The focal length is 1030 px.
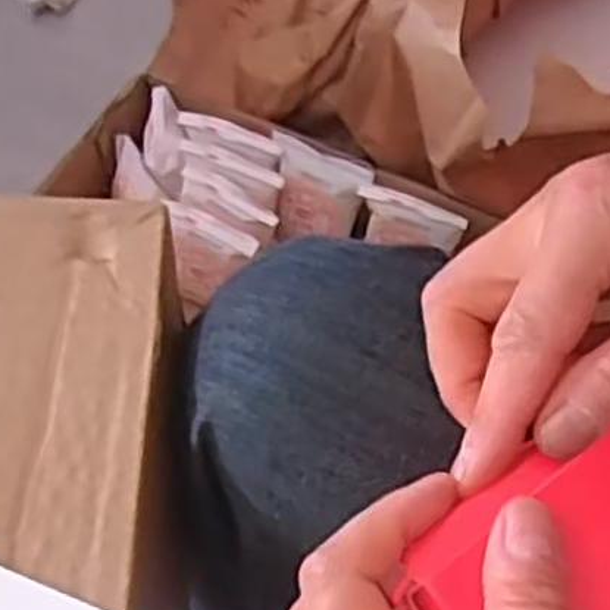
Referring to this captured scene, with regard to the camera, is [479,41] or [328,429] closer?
[328,429]

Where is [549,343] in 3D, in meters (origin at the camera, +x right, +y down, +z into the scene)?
(0.062, 0.010, 0.260)

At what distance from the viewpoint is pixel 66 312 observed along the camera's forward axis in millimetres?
353

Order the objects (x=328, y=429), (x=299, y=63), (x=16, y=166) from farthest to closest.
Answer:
(x=16, y=166) > (x=299, y=63) > (x=328, y=429)

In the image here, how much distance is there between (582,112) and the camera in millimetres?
756

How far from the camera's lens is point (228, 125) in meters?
0.85

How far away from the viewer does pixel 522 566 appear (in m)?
0.23

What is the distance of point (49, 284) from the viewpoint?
0.36 meters

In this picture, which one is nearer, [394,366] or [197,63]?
[394,366]

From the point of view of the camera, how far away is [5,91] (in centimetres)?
102.5

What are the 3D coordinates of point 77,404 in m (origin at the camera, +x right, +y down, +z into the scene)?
(-0.072, 0.032, 0.332)

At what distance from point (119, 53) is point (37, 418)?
2.546ft

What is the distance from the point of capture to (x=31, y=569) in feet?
0.99

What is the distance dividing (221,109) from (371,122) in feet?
0.42

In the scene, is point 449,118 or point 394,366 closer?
point 394,366

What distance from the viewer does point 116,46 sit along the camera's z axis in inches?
41.36

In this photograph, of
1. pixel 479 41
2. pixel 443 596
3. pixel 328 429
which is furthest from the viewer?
pixel 479 41

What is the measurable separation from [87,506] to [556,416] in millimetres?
144

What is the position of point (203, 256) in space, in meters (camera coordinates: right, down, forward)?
(-0.077, -0.035, 0.804)

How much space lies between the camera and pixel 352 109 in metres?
0.81

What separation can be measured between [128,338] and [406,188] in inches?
19.49

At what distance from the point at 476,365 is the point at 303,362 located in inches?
2.02

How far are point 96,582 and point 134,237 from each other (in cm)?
12.6
